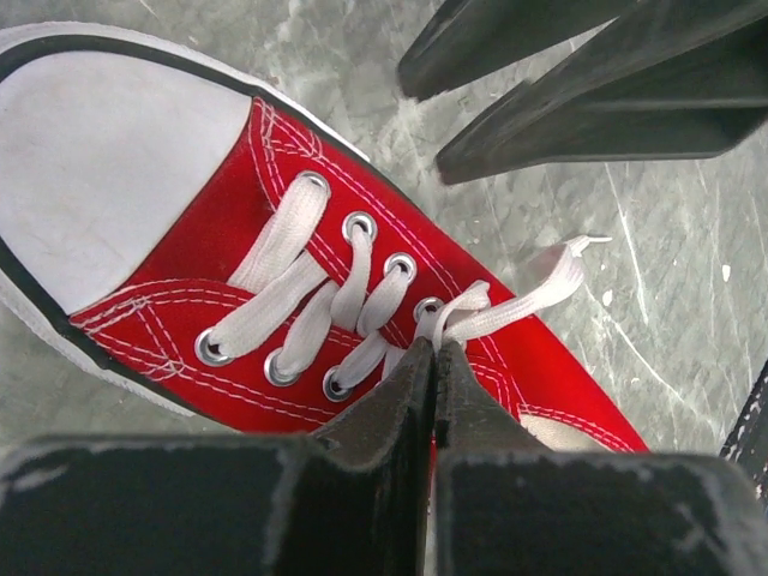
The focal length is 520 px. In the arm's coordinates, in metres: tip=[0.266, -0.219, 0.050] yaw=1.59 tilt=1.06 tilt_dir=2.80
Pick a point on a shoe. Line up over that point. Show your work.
Shoe: pixel (184, 231)
Spot straight below the gripper: (376, 346)
Gap right in the image: about -0.066 m
Gap up in the image: about 0.029 m
Image right, in the arm's axes = (cos(yaw), sin(yaw)) = (cos(1.59), sin(1.59)) = (-0.019, 1.000)
Image up, in the arm's axes = (-sin(yaw), cos(yaw)) = (-1.000, -0.019)
Move = gap right * image right + gap up * image up = -0.066 * (-0.019, 1.000) + 0.029 * (-1.000, -0.019) = (-0.028, -0.067) m
Target = tip + move = (0.266, -0.219) + (-0.028, -0.067) = (0.238, -0.286) m
Distance to move = sqrt((-0.028)^2 + (-0.067)^2) = 0.073 m
Lined up before the move (within 0.02 m)? 0.073 >= 0.02, so no
